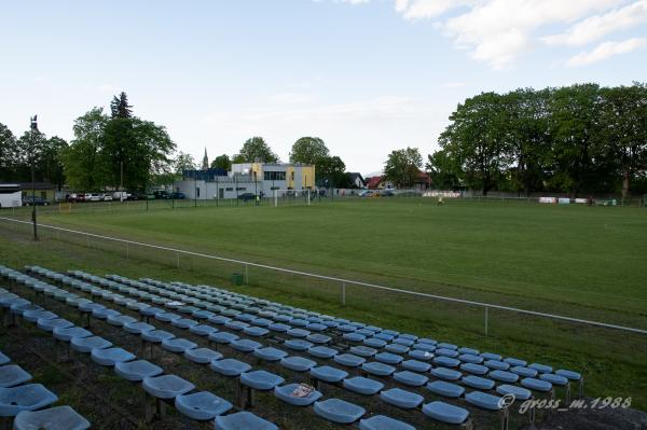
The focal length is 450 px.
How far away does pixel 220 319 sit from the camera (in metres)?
9.64

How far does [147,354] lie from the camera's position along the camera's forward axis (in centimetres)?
824

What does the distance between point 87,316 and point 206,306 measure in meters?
2.61

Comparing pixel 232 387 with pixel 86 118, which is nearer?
pixel 232 387

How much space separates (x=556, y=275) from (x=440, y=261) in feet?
17.3

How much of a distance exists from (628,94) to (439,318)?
250 ft

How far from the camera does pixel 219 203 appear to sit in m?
76.0

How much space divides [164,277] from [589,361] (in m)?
14.4

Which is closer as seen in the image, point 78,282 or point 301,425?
point 301,425

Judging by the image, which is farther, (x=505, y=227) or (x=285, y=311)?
(x=505, y=227)

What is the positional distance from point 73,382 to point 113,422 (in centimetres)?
165

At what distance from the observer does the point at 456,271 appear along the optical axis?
805 inches

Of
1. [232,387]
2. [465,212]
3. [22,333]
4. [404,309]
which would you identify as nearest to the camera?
[232,387]

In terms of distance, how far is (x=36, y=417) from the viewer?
4.47 m

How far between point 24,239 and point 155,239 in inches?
290

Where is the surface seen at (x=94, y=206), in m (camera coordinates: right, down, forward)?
(-30.58, -1.15, 60.41)

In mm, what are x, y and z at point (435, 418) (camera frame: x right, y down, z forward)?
(1245, 2274, 5051)

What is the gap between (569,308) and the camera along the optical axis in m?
14.2

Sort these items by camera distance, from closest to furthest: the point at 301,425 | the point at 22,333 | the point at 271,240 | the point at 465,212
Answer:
the point at 301,425 → the point at 22,333 → the point at 271,240 → the point at 465,212

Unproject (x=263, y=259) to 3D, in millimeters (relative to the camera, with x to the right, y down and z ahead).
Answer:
(-2939, 2171, 22234)

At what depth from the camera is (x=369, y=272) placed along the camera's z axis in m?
19.8

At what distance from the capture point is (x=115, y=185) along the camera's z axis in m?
79.2

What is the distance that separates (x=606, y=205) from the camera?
69.4 m
